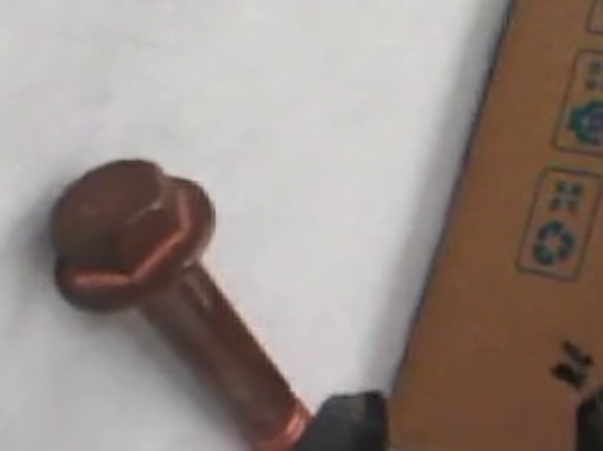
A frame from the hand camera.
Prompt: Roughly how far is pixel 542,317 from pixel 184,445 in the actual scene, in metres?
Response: 0.059 m

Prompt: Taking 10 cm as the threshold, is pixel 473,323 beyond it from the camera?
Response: Yes

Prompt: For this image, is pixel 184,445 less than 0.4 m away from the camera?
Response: Yes

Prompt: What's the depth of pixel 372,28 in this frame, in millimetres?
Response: 192 mm

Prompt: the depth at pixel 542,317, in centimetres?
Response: 18.0 cm

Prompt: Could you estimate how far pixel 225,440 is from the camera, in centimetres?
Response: 18.7 cm

